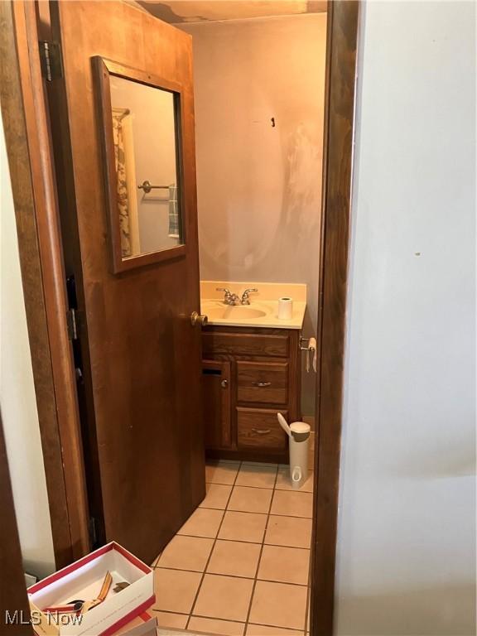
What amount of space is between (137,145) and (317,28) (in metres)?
1.43

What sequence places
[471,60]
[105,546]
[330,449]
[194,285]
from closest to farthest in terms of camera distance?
[471,60] < [330,449] < [105,546] < [194,285]

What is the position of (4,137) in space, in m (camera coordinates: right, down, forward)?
(-0.59, -0.45, 1.29)

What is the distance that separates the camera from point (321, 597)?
139 cm

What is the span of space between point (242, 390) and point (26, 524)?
1282 millimetres

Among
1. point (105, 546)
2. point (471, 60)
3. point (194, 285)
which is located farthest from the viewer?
point (194, 285)

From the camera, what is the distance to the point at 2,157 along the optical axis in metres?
1.31

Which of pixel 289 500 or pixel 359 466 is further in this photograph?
pixel 289 500

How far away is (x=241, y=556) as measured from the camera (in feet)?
6.91

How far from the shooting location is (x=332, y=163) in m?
1.11

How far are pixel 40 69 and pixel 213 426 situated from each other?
1898 millimetres

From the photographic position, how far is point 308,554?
2.12m

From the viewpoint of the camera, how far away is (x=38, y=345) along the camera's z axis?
1422 millimetres

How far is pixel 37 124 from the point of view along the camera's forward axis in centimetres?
131

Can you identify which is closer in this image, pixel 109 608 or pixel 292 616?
pixel 109 608

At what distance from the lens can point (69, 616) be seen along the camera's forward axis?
1444 mm

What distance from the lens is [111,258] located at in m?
1.61

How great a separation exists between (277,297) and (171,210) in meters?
1.18

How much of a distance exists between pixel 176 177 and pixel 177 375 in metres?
0.78

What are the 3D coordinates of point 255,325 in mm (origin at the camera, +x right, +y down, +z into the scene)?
(84, 35, 2549)

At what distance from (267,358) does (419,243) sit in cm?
154

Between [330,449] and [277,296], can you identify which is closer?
[330,449]

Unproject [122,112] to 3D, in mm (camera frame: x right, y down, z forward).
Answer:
(-371, -660, 1654)
